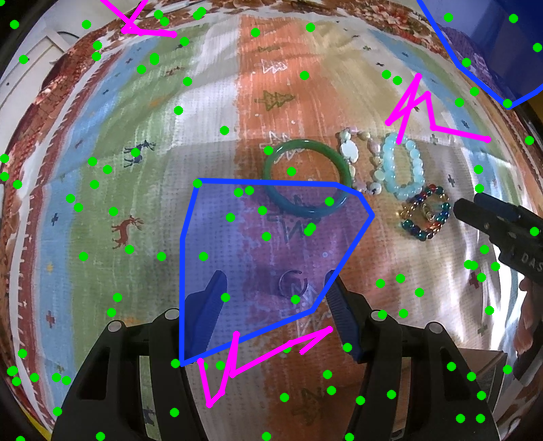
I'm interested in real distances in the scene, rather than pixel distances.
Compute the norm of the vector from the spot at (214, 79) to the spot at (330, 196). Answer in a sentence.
The spot at (214, 79) and the spot at (330, 196) are 19.9 centimetres apart.

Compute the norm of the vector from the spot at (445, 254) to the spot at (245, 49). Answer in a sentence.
The real-world distance between the spot at (445, 254) and the spot at (245, 49) is approximately 36.8 centimetres.

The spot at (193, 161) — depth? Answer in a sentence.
The camera's distance to the spot at (193, 161) comes out to 16.4 centimetres.

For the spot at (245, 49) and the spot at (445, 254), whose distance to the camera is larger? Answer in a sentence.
Of the spot at (245, 49) and the spot at (445, 254), the more remote from the camera is the spot at (245, 49).

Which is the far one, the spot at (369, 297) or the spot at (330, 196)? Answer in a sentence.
Ranking the spot at (369, 297) and the spot at (330, 196) by depth, the farther comes out as the spot at (330, 196).

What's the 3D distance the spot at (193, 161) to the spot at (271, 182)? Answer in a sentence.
From the spot at (193, 161) to the spot at (271, 182) it is 7.1 centimetres.

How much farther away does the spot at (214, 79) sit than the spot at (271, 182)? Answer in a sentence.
The extra depth of the spot at (214, 79) over the spot at (271, 182) is 4.0 centimetres.

